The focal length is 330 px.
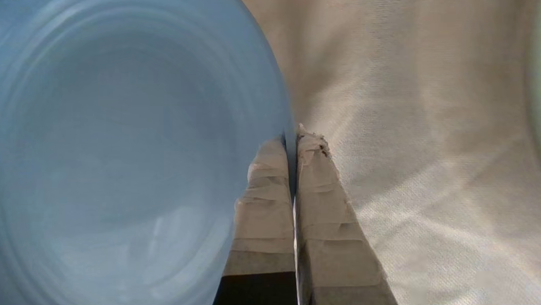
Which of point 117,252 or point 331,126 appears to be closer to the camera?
point 331,126

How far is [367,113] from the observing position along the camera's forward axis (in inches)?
5.44

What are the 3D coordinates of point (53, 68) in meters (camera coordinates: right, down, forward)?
(-0.116, -0.045, 0.174)

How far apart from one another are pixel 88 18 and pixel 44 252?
12.6 centimetres

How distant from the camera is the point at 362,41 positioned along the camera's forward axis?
13.8 cm

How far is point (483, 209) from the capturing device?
4.81 inches

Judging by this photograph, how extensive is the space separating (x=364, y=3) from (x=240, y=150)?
0.081 meters

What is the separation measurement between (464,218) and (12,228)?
221mm

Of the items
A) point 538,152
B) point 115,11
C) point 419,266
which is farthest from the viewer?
point 115,11

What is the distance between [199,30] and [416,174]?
0.369ft

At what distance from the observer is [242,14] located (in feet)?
0.455

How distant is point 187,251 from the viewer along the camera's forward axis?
0.531ft

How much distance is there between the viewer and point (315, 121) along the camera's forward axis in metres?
0.146

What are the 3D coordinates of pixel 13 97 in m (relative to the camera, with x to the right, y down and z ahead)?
(-0.139, -0.030, 0.176)

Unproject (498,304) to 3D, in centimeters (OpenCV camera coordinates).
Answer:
(8.7, 5.8, 12.5)

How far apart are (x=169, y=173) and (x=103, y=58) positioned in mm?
69

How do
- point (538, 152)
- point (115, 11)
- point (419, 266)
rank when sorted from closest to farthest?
point (538, 152), point (419, 266), point (115, 11)

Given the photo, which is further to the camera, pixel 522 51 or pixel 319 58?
pixel 319 58

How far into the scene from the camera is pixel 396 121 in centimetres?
13.4

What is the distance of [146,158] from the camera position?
16.9 centimetres

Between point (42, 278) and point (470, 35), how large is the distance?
0.230 m

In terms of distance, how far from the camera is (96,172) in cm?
17.6
